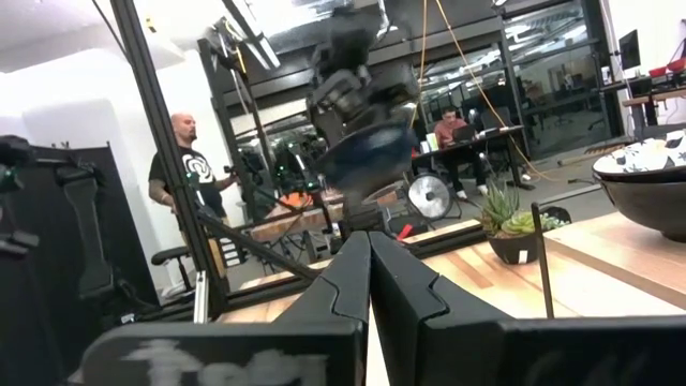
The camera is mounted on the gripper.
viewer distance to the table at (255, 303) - 79.4 centimetres.
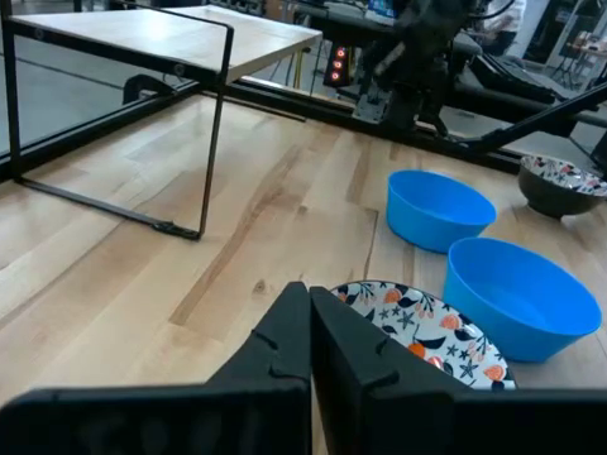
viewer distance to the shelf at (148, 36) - 38.1 centimetres.
